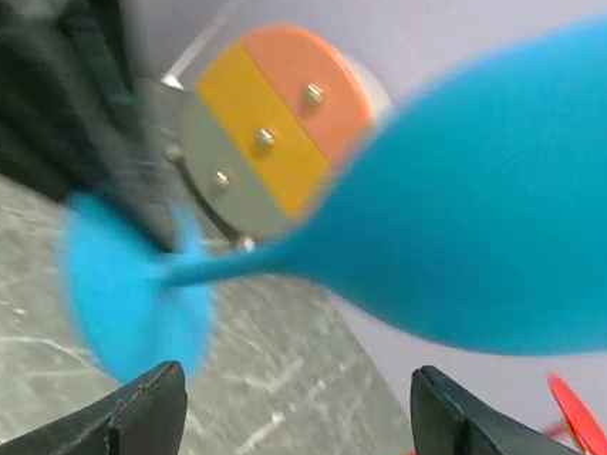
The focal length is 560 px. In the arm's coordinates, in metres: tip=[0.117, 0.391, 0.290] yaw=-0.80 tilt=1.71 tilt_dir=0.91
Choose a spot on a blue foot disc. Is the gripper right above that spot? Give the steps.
Blue foot disc: at (140, 324)
Where the gripper would land: (307, 369)
Error right in the image ≈ -0.032 m
Error up in the image ≈ 0.027 m
Image right, in the arm's axes = (cos(yaw), sin(yaw)) = (cos(-0.80), sin(-0.80)) = (0.697, -0.717)
Image up, in the arm's axes = (-sin(yaw), cos(yaw)) = (0.717, 0.697)
Move = error right × image right + error up × image up = -0.032 × (0.697, -0.717) + 0.027 × (0.717, 0.697) = (-0.003, 0.042) m
Goal = tip + move = (0.117, 0.391) + (-0.003, 0.042) = (0.114, 0.433) m
Distance to move = √((-0.003)² + 0.042²) = 0.042 m
Lined up (within 0.02 m)? 0.042 ≥ 0.02, so no
